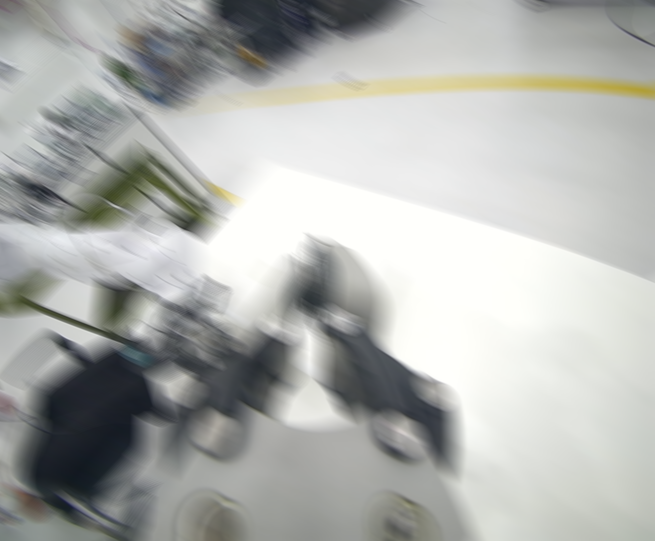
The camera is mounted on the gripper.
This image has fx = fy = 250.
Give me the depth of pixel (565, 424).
Close to 23.5 cm.
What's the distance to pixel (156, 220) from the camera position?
The depth is 166.6 cm.
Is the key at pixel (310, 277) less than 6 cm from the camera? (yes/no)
No
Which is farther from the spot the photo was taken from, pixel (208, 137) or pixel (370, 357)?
Pixel (208, 137).
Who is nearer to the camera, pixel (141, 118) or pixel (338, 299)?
That's pixel (338, 299).
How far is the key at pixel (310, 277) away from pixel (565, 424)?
roughly 31.3 cm
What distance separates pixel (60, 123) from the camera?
I'd say 358.8 cm.
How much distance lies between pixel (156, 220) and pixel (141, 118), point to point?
approx 65.7 cm
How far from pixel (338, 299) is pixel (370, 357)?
They're about 2.6 cm apart.
